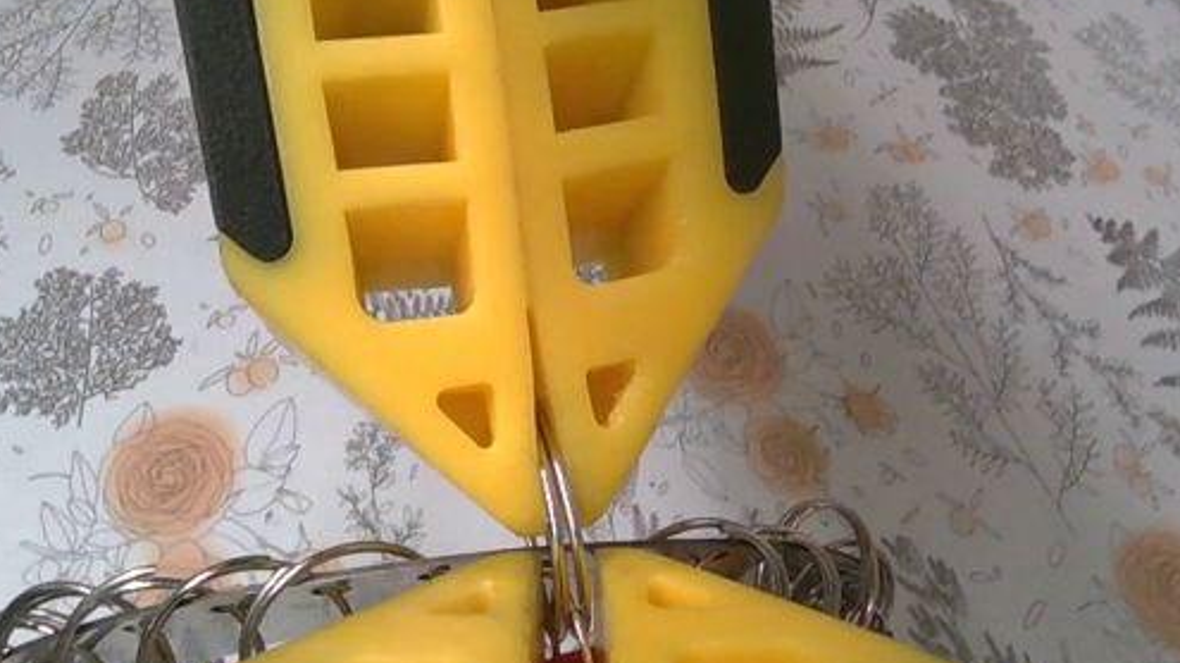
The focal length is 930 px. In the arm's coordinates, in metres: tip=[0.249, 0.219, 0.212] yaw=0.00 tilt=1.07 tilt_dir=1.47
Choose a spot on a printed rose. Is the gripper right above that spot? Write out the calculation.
Printed rose: at (1176, 580)
Going straight down, the gripper lands at: (571, 595)
Offset right in the picture ≈ 0.250 m
Offset up in the picture ≈ 0.061 m
Picture right, in the arm's axes = (cos(yaw), sin(yaw)) = (cos(0.00), sin(0.00)) = (1.000, 0.000)
Picture up, in the arm's axes = (-sin(yaw), cos(yaw)) = (0.000, 1.000)
Move = offset right * picture right + offset up * picture up = 0.250 * (1.000, 0.000) + 0.061 * (0.000, 1.000) = (0.250, 0.061) m
Goal = tip + move = (0.249, 0.219) + (0.250, 0.061) = (0.499, 0.280) m
Length of the move = sqrt(0.250^2 + 0.061^2) = 0.257 m
Lined up (within 0.02 m)? 0.257 >= 0.02, so no
